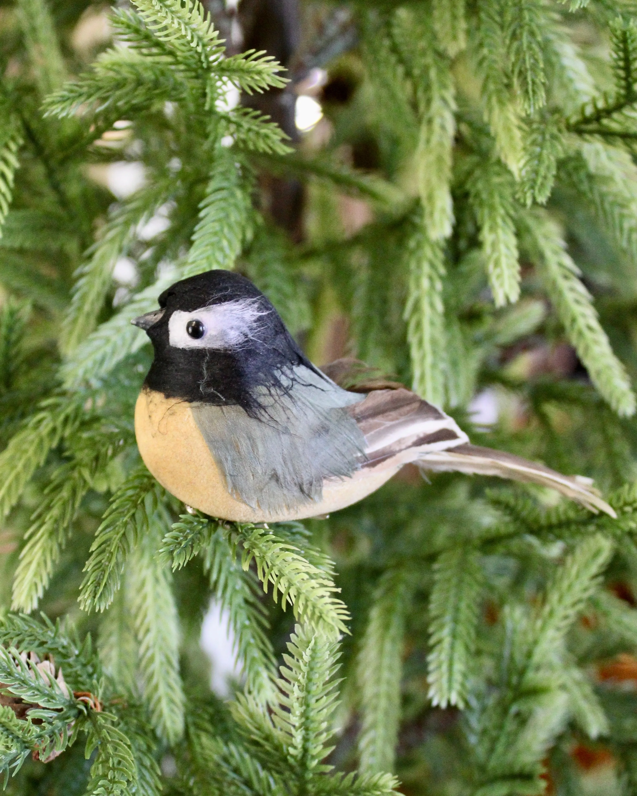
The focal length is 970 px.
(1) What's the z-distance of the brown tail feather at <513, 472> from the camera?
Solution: The brown tail feather at <513, 472> sits about 28.2cm away.
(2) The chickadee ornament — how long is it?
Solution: I'd say 12.6cm.
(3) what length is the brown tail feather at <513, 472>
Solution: Around 5.7cm, longest side.
